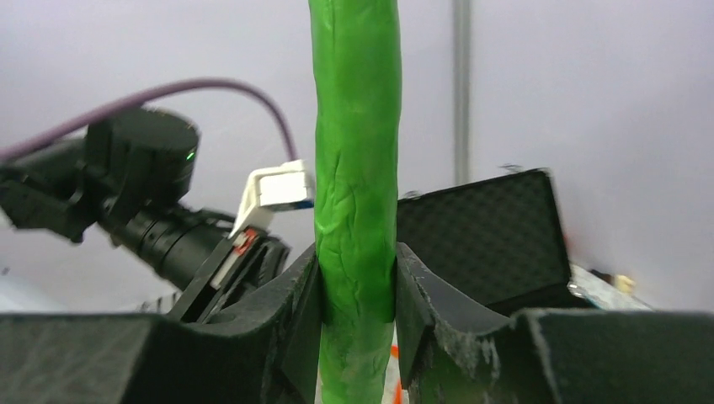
Pixel (143,284) and pixel (578,44) differ in depth, and the closer of them is pixel (578,44).
In this image, the depth of pixel (626,124) is roughly 54.7 cm.
Of pixel (55,283) and pixel (688,274), the one in front from the camera's view is pixel (688,274).
Pixel (657,167) has a depth from the camera of 52.7 cm.
